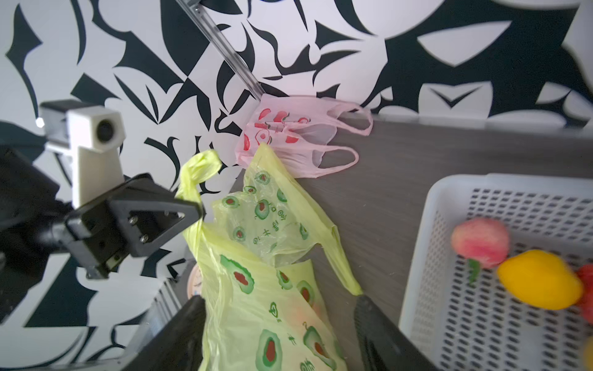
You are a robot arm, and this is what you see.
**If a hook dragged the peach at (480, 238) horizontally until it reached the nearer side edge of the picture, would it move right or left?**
right

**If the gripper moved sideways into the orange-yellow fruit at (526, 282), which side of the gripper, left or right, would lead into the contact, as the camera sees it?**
right

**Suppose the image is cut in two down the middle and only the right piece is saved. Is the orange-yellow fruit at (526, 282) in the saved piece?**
yes

